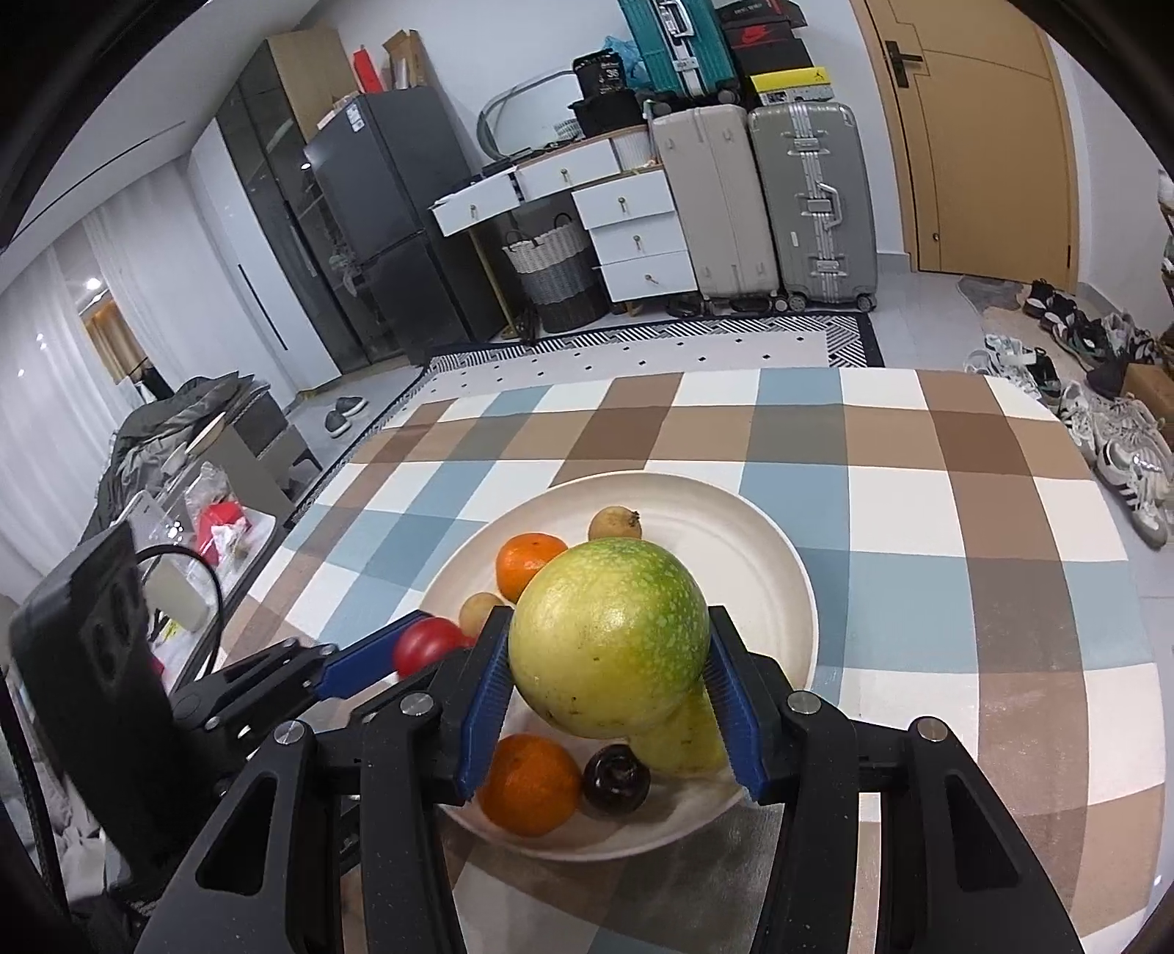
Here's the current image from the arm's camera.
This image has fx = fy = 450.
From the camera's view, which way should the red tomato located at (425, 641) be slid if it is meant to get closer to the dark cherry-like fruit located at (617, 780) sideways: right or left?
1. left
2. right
2
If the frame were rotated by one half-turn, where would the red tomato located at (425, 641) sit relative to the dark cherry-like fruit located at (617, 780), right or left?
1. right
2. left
1
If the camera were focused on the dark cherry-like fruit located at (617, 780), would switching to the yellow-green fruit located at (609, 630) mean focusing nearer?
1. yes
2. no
1
